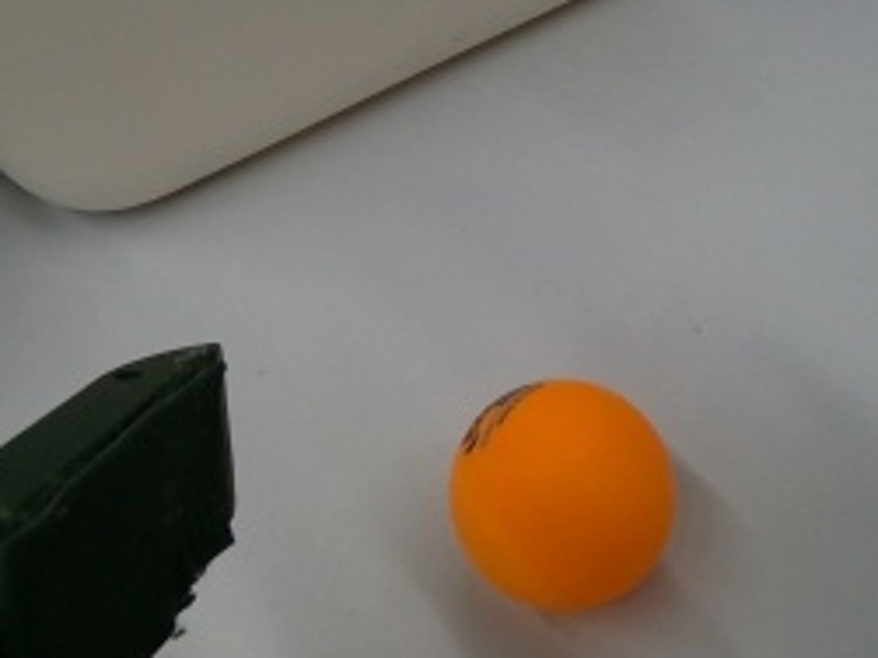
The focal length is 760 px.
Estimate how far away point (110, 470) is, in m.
0.057
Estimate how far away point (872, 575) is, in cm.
14.2
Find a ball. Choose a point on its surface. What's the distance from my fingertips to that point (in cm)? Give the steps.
Where the fingertips would meet: at (583, 355), depth ≈ 11.2 cm
Ball: at (564, 491), depth ≈ 12.1 cm
Ahead = object depth - fingertip depth = 12.1 - 11.2 = 0.9 cm
Right of the fingertips ≈ -0.2 cm
Down from the fingertips ≈ 2.2 cm
Straight-line distance = sqrt(ahead^2 + right^2 + down^2) = sqrt(0.9^2 + (-0.2)^2 + 2.2^2) = 2.4 cm
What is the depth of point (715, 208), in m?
0.207
